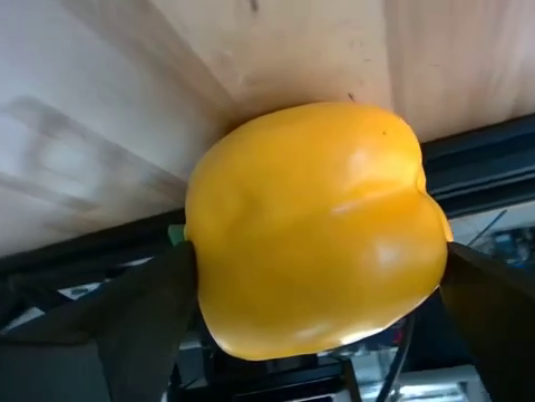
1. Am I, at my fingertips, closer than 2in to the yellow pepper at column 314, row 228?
Yes
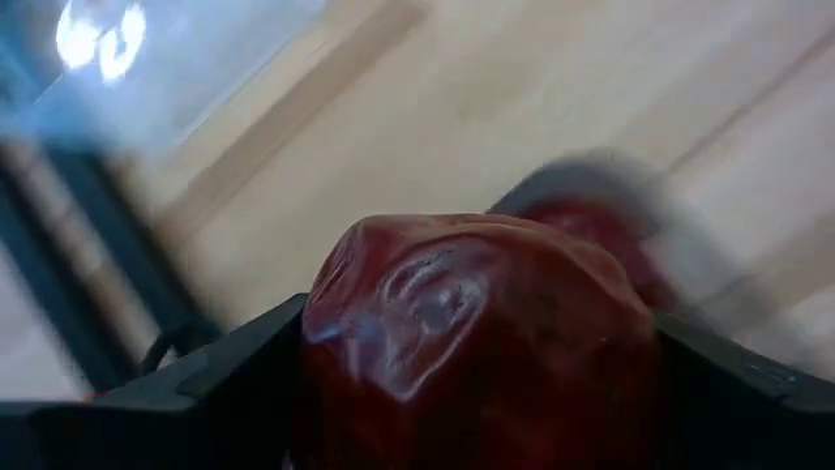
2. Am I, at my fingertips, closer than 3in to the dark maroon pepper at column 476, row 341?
Yes
